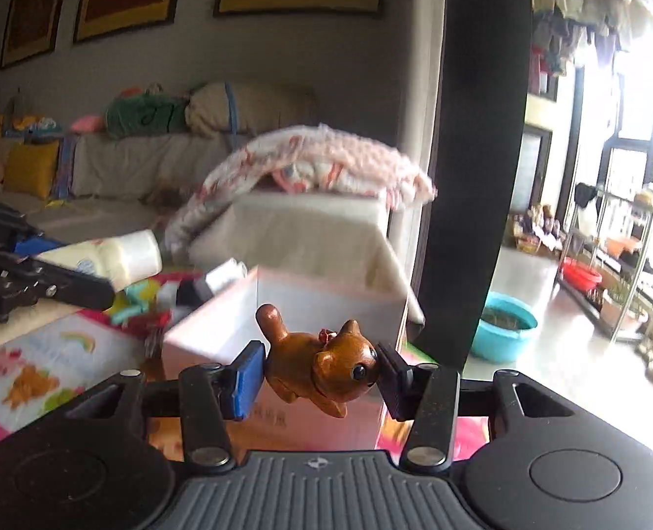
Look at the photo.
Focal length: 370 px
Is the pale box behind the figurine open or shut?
The box is open at the top.

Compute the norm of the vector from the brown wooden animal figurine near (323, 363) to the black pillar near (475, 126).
roughly 97.9cm

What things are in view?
A gripper holding a brown dog figurine, a pale pink box, a sofa with cushions, a draped blanket, framed pictures, a dark pillar, a teal basin and a metal rack are in view.

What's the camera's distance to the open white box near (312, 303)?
The depth is 45.5cm.

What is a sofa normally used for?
It is normally used for sitting or lounging on.

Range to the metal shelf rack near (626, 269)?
149.7cm, roughly.

